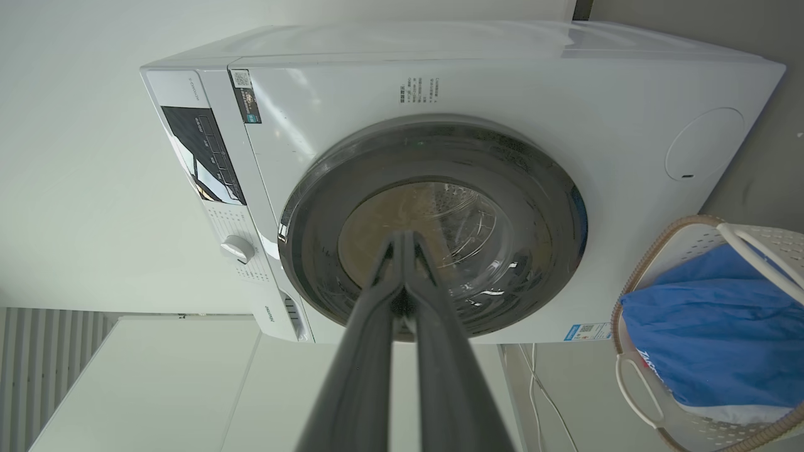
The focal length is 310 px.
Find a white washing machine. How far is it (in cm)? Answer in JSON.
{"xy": [554, 168], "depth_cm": 39.2}
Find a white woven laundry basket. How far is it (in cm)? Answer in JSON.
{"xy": [693, 434], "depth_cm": 40.5}
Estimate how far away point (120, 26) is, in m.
0.774
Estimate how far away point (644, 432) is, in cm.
64.6
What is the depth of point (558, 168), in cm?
39.2
